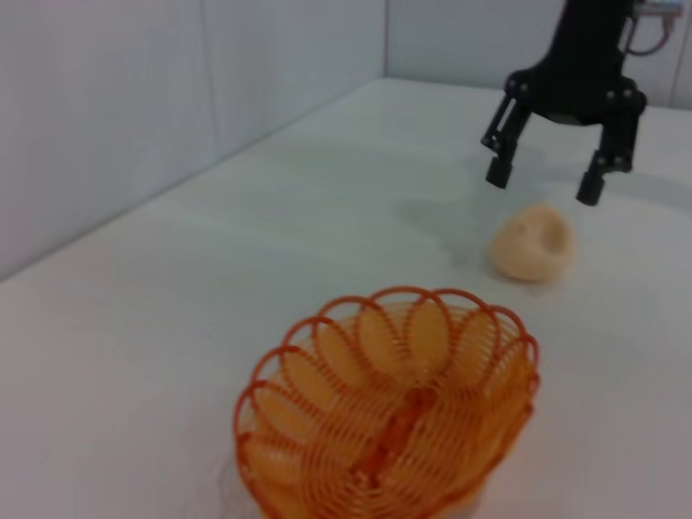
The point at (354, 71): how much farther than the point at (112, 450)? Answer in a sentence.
The point at (354, 71) is more remote from the camera than the point at (112, 450) by 53.5 cm.

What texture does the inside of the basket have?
A woven texture

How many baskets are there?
Just one

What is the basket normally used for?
It is used for holding things such as fruit or bread.

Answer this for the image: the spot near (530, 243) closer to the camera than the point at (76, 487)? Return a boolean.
false

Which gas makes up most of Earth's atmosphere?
Nitrogen

